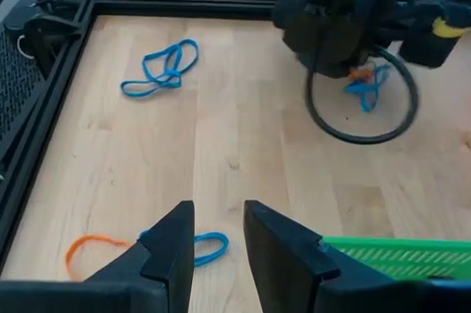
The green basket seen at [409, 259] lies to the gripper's right.
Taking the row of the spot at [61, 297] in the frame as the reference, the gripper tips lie above it.
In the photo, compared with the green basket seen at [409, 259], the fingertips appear higher.
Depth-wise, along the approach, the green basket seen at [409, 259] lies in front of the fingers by 108 millimetres.
